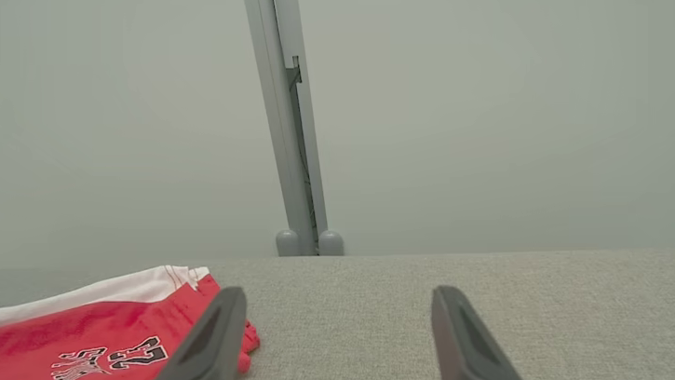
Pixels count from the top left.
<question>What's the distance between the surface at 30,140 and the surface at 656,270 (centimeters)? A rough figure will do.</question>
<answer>86 centimeters.</answer>
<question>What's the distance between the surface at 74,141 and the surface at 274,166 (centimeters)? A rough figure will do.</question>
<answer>33 centimeters.</answer>
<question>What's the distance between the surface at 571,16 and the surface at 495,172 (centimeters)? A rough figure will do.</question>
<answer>21 centimeters.</answer>
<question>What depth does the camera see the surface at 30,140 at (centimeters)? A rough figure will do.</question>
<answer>76 centimeters.</answer>
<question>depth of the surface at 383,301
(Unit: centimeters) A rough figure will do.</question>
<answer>33 centimeters.</answer>
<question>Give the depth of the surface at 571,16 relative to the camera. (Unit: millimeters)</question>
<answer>573 millimeters.</answer>
